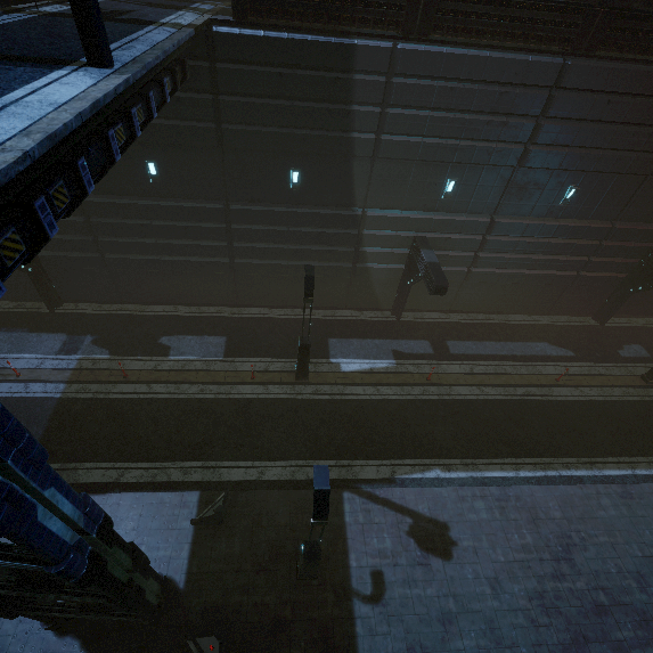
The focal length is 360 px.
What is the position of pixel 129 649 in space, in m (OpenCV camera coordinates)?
(-5.37, 8.76, 9.88)

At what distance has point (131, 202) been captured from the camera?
49.1 ft

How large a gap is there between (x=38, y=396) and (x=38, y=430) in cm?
170

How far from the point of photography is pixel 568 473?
48.9 feet

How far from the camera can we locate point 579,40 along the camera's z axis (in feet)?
41.4

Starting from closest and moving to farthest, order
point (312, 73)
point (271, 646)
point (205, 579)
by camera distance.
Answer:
point (271, 646), point (205, 579), point (312, 73)

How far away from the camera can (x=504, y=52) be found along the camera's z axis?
12502 mm

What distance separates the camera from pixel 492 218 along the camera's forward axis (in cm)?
1700

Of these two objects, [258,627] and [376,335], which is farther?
[376,335]

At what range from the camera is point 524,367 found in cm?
1867

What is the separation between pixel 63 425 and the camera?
14006mm

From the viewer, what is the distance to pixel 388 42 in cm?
1192

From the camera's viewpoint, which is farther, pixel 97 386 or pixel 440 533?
pixel 97 386

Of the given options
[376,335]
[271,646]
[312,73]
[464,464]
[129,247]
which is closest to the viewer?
[271,646]

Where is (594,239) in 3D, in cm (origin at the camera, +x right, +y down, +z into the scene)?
(1303, -424, 1813)

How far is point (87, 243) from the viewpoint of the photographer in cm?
1615

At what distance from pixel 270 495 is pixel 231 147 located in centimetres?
1297

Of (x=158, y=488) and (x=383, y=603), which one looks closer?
(x=383, y=603)

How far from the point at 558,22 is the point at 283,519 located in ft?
63.3

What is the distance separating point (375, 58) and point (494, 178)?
7031 millimetres

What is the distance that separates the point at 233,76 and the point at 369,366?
1288 centimetres

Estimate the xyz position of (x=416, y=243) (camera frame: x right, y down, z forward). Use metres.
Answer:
(4.11, -3.82, 16.80)

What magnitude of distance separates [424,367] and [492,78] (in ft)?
39.1
